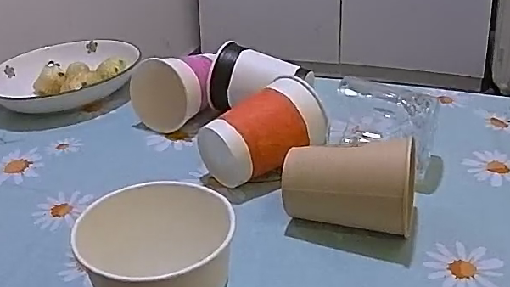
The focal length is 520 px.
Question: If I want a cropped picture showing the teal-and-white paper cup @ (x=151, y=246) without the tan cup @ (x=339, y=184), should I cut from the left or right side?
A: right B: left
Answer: A: right

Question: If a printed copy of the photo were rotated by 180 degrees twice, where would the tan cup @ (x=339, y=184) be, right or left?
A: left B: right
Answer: B: right

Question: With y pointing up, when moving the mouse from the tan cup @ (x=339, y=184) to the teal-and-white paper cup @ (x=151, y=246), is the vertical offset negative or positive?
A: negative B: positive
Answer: A: negative

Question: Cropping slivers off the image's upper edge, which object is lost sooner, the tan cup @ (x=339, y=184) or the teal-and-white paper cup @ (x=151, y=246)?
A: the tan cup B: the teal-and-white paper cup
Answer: A: the tan cup

